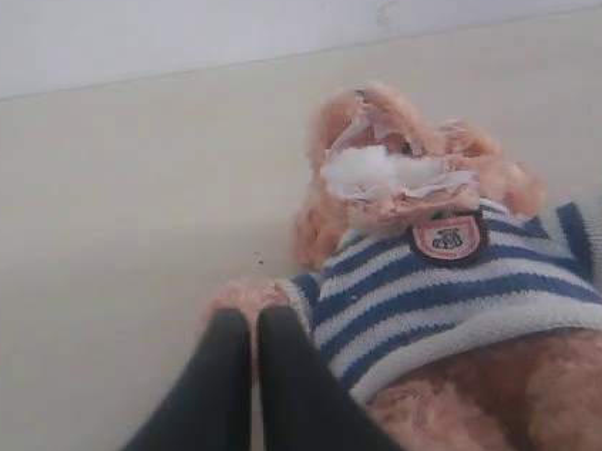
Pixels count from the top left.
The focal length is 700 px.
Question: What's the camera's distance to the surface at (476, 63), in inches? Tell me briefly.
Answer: From the lens, the surface at (476, 63) is about 24.4 in away.

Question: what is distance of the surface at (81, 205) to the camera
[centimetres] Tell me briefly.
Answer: From the viewpoint of this photo, the surface at (81, 205) is 49.3 cm away.

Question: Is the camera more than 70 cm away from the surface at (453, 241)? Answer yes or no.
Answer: No

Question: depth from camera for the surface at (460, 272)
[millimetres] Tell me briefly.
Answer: The surface at (460, 272) lies at roughly 286 mm from the camera.

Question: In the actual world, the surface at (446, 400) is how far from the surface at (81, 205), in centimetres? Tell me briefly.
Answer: The real-world distance between the surface at (446, 400) and the surface at (81, 205) is approximately 32.7 cm.

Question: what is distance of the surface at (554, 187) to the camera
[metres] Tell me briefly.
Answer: The estimated depth of the surface at (554, 187) from the camera is 0.466 m.

